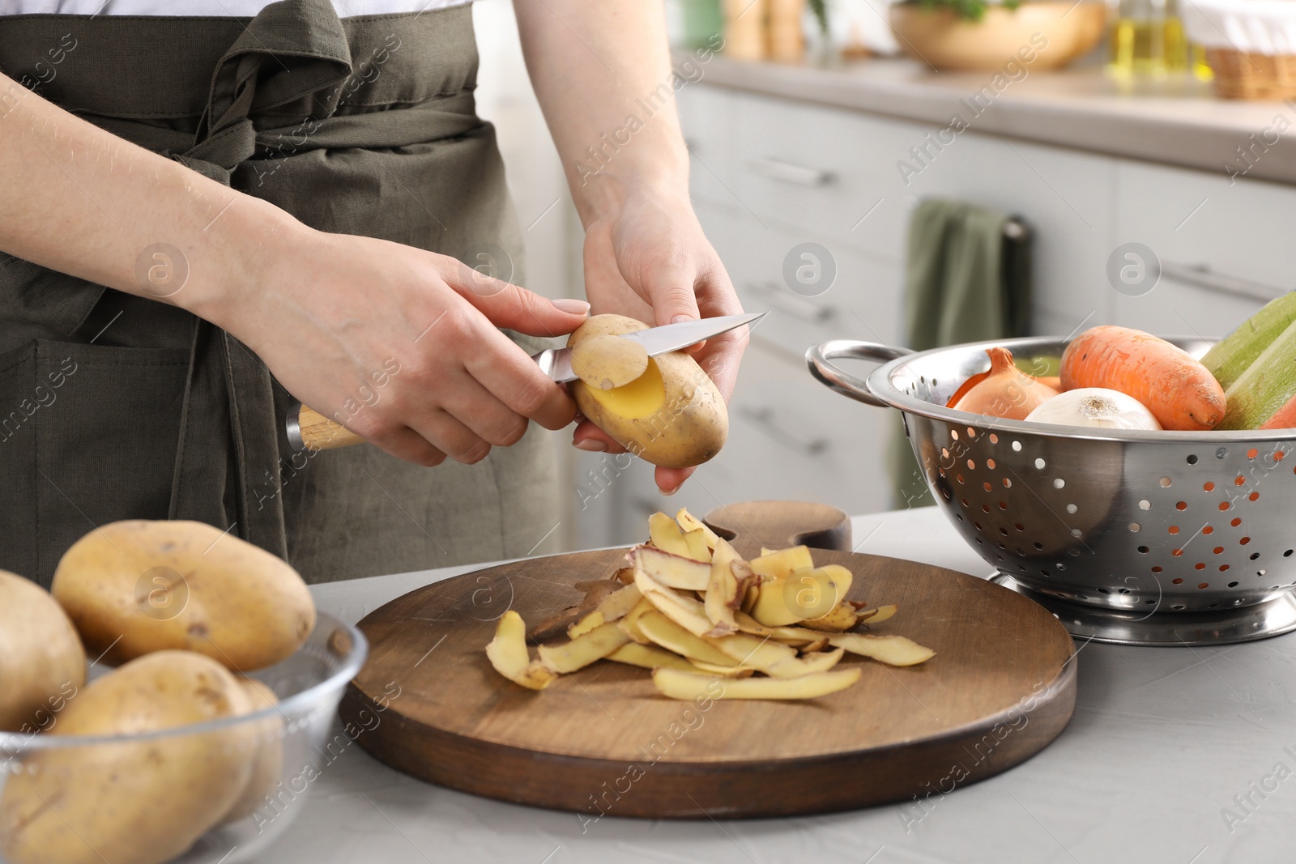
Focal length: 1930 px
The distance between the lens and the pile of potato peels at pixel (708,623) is 748 mm.
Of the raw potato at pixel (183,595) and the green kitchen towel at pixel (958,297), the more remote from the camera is the green kitchen towel.
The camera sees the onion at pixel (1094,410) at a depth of 796 mm.
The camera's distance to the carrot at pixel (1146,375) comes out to 818 mm.
